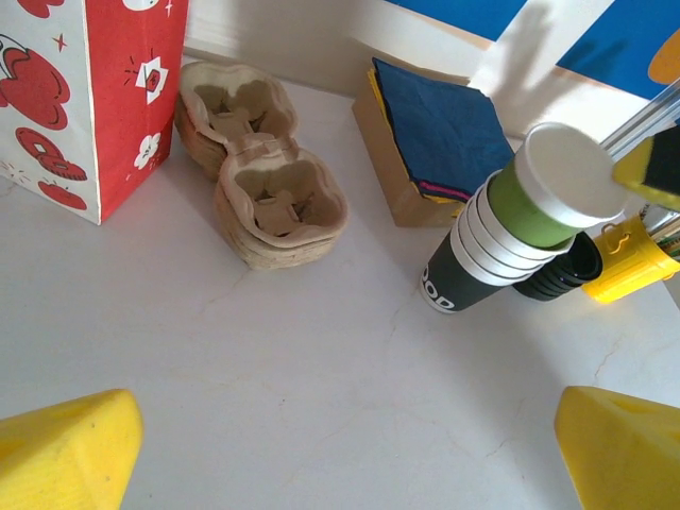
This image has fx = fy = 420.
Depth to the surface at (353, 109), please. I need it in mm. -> About 593 millimetres from the camera.
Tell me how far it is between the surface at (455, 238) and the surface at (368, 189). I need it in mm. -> Approximately 168 millimetres.
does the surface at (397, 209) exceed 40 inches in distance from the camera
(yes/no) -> no
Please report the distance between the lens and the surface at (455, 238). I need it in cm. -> Maybe 38.7 centimetres.
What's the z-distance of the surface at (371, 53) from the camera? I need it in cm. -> Approximately 58.6 centimetres.
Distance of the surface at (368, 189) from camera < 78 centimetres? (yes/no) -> yes
